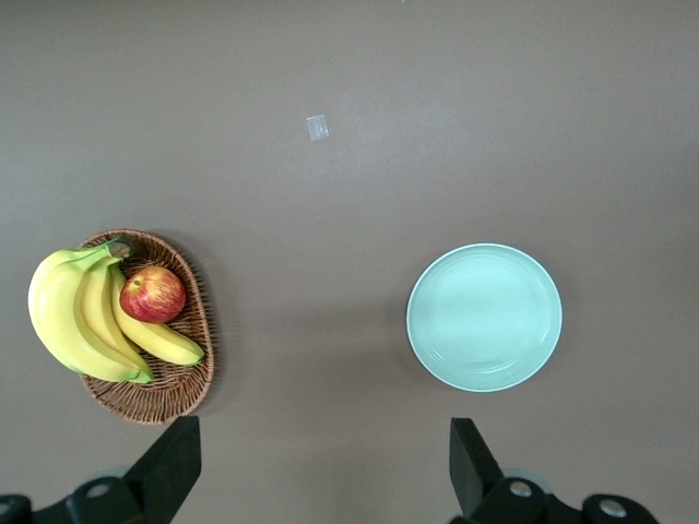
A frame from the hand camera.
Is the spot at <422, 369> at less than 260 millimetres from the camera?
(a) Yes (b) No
b
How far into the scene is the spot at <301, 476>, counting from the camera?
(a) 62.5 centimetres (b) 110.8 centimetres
a
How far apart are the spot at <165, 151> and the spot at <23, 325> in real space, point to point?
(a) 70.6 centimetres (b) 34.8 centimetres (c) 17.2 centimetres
b
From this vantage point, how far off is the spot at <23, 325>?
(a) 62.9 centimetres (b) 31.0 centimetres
a
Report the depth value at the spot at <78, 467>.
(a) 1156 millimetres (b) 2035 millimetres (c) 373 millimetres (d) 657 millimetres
d
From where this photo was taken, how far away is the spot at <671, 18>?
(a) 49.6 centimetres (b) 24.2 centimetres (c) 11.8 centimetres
a
